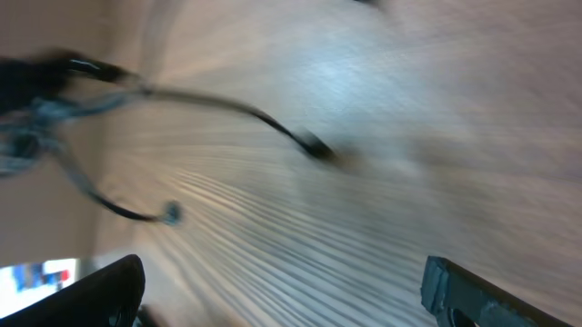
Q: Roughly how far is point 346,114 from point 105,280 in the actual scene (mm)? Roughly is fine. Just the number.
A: 158
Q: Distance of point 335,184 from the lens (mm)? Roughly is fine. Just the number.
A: 198
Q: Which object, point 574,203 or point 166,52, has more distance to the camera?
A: point 166,52
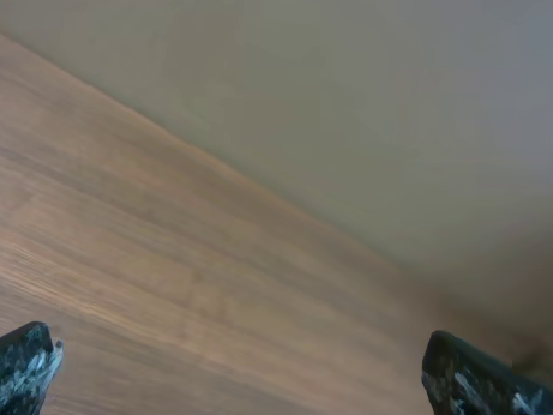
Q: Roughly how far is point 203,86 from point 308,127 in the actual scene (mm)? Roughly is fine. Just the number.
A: 177
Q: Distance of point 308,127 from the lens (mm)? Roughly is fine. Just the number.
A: 627
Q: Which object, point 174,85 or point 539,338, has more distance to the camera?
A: point 539,338
